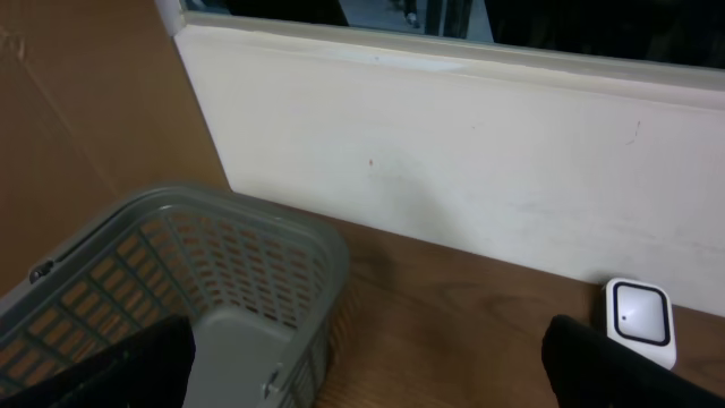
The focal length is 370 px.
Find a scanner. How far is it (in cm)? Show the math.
Location: (640, 317)
Endpoints: (605, 325), (673, 323)
Apparent size = sqrt((673 - 605)^2 + (325 - 323)^2) = 68 px
Actual size: about 9.4 cm
Depth = focal length * actual size / apparent size = 370 * 9.4 / 68 = 51.1 cm
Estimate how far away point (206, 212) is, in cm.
45.4
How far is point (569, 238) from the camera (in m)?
0.619
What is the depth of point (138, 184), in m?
0.615
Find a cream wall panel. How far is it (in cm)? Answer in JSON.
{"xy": [454, 170], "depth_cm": 60.7}
